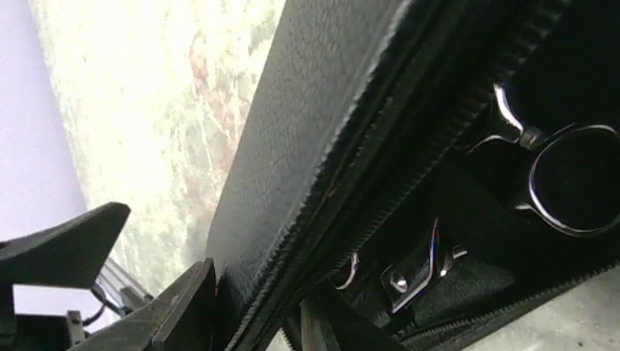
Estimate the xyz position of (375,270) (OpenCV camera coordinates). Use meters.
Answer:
(0.021, 0.031, 0.174)

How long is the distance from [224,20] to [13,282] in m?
0.222

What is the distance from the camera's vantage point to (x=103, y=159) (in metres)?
0.550

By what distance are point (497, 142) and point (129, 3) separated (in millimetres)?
299

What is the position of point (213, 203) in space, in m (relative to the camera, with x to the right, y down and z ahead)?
(-0.059, 0.017, 0.317)

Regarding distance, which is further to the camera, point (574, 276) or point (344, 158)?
point (574, 276)

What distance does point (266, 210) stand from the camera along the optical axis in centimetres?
11.0

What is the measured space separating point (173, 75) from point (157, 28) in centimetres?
3.1

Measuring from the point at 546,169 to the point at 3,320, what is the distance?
0.317 metres

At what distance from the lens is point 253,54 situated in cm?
23.2

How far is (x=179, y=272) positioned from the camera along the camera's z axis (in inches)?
16.54

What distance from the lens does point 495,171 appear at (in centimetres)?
12.7

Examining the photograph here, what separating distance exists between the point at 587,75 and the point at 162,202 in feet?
1.141

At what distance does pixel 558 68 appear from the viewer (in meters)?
0.112

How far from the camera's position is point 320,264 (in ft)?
0.315

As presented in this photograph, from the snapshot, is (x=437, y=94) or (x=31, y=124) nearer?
(x=437, y=94)

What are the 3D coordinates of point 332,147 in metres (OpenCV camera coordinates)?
(0.003, -0.004, 0.075)

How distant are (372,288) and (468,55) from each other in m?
0.125

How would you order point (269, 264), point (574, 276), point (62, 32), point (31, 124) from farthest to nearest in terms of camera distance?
point (31, 124), point (62, 32), point (574, 276), point (269, 264)

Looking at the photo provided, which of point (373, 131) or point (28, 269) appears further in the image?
point (28, 269)

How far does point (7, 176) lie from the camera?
0.709 metres

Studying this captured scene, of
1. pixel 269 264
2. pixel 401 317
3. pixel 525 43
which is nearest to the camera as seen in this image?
pixel 525 43

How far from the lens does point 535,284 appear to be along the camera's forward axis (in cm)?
12.7
